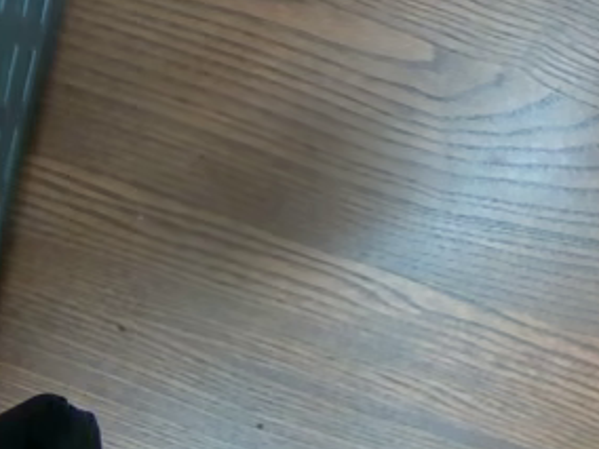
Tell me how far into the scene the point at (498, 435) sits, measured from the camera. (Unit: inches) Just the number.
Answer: 15.0
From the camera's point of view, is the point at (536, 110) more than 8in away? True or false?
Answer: true
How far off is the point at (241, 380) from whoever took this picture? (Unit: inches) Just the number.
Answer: 15.2
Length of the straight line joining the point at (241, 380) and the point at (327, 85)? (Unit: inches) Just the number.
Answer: 6.5
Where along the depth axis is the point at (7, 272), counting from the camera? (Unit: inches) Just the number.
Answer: 15.2
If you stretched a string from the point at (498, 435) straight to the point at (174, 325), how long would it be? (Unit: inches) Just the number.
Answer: 7.5
